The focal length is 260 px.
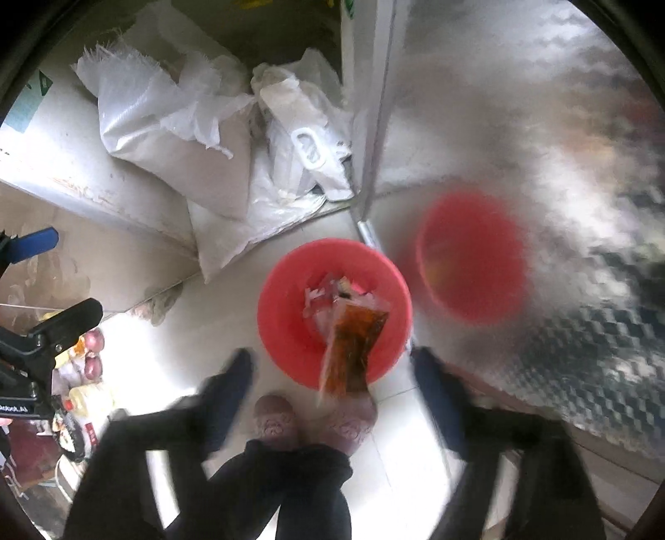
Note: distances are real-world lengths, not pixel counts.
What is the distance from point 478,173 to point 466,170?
0.012 metres

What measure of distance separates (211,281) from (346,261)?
386mm

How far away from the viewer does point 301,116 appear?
0.973 feet

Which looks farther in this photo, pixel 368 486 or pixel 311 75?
pixel 368 486

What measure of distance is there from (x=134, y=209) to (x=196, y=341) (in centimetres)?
42.7

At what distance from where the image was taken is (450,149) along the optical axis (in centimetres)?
13.6

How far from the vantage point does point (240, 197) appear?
42.0cm

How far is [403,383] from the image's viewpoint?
566 millimetres

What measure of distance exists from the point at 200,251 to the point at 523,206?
51.9cm

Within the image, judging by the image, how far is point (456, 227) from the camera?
17.6 cm

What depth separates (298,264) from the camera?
1.315 feet

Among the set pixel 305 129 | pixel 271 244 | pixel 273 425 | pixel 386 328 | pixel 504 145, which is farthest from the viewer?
pixel 271 244

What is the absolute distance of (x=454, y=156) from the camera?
5.35 inches

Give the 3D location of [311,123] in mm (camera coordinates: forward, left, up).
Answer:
(309, 33, 233)

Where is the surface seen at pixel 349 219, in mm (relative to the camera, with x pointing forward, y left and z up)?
(611, -39, 161)

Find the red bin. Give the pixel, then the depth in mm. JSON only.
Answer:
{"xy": [287, 332], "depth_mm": 448}

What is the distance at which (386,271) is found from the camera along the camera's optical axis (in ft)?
1.196

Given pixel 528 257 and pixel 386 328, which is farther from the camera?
pixel 386 328

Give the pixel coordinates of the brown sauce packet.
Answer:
(353, 345)
